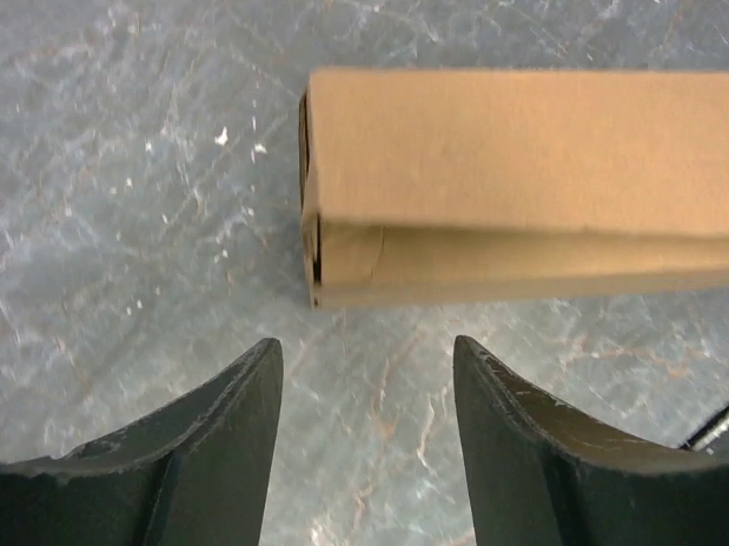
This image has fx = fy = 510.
Is the separation between the cardboard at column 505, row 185 and the tool tip below 130 mm?
Answer:
yes
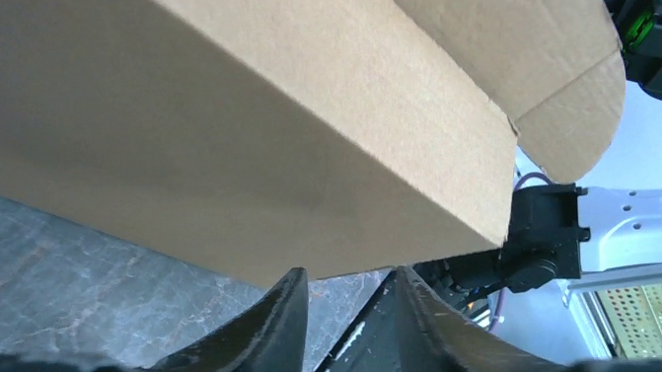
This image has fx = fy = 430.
Is the separation between the cardboard at column 249, row 126 and the tool tip below 30 mm?
Answer:
no
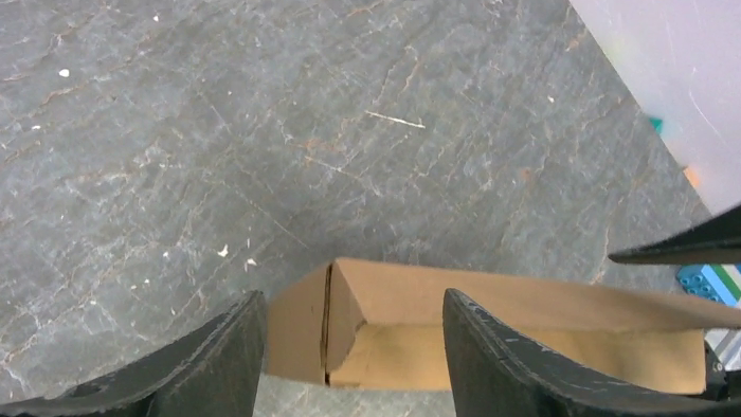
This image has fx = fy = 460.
Is the separation between the cardboard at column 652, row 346 and the tool tip below 500 mm?
Answer:
yes
